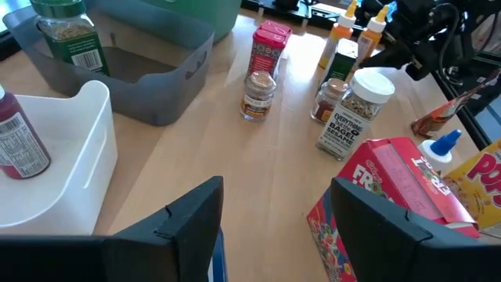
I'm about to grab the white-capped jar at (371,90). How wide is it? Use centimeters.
4.1 cm
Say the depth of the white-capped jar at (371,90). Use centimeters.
25.4 cm
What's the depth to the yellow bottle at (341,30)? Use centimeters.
42.9 cm
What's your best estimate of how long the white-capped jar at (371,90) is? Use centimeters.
11.0 cm
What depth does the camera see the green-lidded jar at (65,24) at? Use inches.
10.2 in
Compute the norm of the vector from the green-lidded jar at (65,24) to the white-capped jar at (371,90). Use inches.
12.6 in
